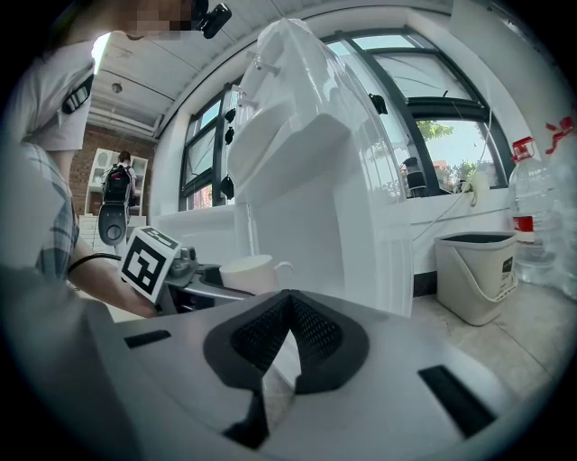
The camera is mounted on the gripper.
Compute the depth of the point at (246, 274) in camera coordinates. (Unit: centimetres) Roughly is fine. From the lens, the point at (246, 274) is about 15 centimetres away.
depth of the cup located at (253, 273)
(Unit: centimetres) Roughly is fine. The cup located at (253, 273) lies at roughly 15 centimetres from the camera.
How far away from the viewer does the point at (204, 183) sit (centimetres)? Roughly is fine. In this image, the depth of the point at (204, 183) is roughly 149 centimetres.
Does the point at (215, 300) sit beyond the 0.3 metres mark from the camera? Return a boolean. false
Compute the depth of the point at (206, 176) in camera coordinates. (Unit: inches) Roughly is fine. The distance between the lens and the point at (206, 176) is 56 inches.
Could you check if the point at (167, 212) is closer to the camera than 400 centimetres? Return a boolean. true
